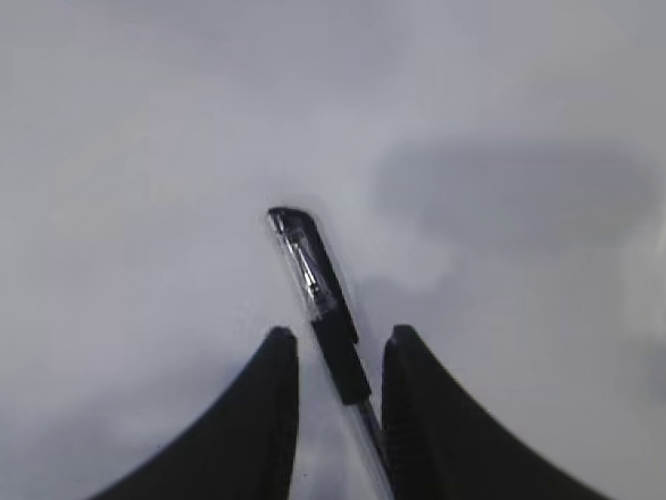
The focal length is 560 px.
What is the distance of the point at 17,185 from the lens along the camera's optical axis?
0.165m

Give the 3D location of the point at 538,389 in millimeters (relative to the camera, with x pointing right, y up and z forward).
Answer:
(75, -51, 205)

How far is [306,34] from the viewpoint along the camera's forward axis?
0.181 metres

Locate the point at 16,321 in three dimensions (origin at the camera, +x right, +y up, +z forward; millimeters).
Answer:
(-92, -21, 167)

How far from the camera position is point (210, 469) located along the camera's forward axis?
7.1cm

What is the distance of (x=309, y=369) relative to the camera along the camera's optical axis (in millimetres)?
186

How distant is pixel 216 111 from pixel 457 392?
0.401 ft

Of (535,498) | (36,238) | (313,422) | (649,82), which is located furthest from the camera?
(649,82)

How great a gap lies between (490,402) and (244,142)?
12.5 cm

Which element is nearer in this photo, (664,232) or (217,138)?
(217,138)

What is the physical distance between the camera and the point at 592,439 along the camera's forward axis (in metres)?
0.212

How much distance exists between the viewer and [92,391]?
0.172 m

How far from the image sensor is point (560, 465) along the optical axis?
20.9cm

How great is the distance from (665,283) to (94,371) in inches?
8.07

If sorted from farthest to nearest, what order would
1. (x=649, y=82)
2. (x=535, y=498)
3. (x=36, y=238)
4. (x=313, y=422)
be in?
(x=649, y=82) → (x=313, y=422) → (x=36, y=238) → (x=535, y=498)

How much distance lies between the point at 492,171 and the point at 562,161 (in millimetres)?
28

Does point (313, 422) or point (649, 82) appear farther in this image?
point (649, 82)

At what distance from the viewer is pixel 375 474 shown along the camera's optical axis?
0.194 metres

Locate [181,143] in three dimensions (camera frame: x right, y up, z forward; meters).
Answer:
(-0.047, 0.033, 0.174)

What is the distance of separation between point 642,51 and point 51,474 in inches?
9.75

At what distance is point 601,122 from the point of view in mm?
205

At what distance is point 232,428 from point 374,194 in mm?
119
